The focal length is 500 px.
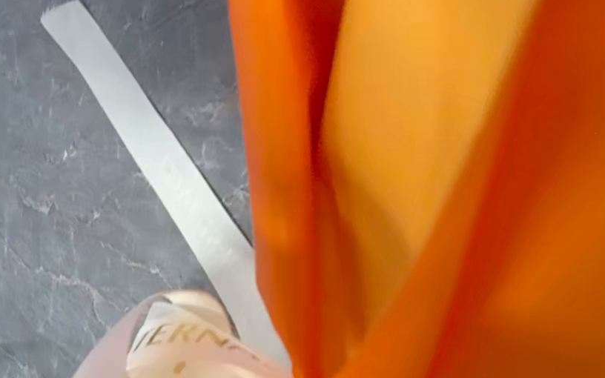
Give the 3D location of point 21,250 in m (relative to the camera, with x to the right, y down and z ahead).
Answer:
(-0.186, 0.037, 0.299)

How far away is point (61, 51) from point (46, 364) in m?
0.179

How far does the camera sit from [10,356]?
1.007 feet

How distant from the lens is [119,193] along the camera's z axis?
242 mm

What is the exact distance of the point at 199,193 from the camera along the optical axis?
214mm

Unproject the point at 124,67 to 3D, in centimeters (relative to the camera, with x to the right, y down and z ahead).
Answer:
(-8.8, -5.6, 24.2)

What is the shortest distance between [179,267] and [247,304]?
1.59 inches

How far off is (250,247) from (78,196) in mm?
124

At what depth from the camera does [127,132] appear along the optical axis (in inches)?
9.47

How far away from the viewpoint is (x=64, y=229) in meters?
0.270

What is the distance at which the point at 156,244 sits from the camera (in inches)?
8.95

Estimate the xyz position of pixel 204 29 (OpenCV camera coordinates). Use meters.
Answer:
(-0.043, -0.062, 0.215)

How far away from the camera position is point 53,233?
0.277 metres

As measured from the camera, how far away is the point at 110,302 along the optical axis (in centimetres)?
24.6

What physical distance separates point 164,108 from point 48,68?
0.107 m

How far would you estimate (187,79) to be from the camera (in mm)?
219
